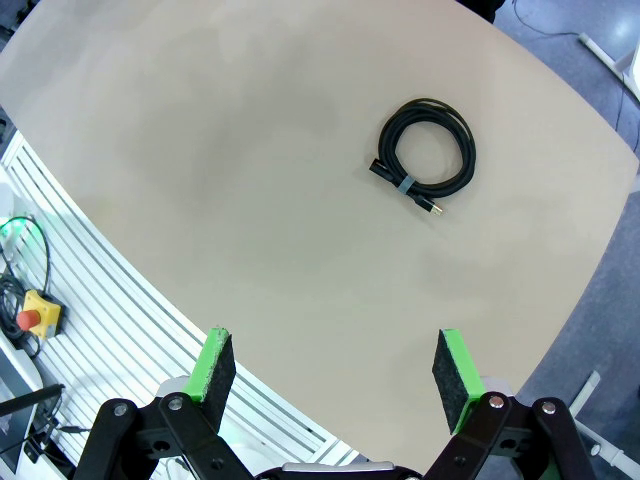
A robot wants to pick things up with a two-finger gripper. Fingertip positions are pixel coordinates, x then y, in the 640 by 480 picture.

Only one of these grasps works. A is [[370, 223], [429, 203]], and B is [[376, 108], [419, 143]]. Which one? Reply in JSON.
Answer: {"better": "B", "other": "off_balance"}

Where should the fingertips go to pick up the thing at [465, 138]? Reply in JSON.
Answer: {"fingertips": [[379, 120], [408, 139]]}

